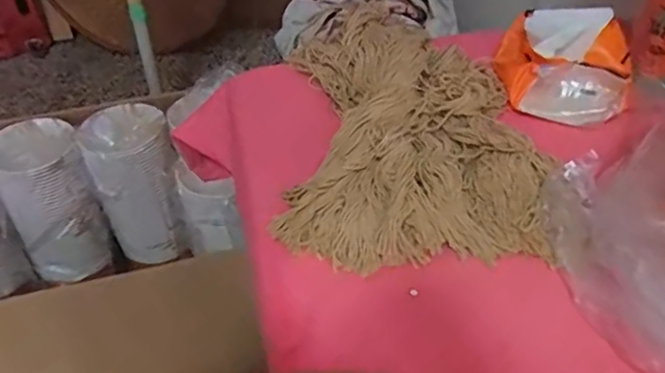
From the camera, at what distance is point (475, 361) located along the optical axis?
1.298 feet

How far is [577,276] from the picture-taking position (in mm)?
420

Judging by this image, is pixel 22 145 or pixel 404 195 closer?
pixel 404 195

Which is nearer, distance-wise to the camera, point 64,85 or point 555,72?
point 555,72

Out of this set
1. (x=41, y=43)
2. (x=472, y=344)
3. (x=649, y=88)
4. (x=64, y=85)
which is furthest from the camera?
(x=41, y=43)

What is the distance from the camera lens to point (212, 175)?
2.598 ft

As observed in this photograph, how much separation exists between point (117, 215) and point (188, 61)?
1309 mm

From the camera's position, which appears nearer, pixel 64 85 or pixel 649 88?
pixel 649 88

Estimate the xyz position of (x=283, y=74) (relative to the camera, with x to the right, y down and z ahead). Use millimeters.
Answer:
(-56, -126, 650)

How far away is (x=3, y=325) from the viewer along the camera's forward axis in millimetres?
840

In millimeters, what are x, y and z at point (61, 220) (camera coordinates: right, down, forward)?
(-529, 65, 1135)

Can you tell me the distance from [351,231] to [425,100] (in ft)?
0.518

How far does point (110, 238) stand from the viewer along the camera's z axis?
46.84 inches

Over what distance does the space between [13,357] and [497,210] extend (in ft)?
2.499

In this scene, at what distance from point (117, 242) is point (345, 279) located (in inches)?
34.98

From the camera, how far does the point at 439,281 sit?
43.9 centimetres

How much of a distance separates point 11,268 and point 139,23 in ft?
2.582

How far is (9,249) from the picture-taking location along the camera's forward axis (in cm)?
113.4

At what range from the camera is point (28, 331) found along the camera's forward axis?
0.858 m

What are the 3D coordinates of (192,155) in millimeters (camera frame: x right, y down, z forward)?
(-187, -41, 776)

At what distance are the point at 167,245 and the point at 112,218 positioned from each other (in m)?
0.127

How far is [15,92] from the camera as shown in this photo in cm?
202.9

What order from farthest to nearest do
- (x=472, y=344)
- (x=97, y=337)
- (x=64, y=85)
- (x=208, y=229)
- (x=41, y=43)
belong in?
1. (x=41, y=43)
2. (x=64, y=85)
3. (x=208, y=229)
4. (x=97, y=337)
5. (x=472, y=344)
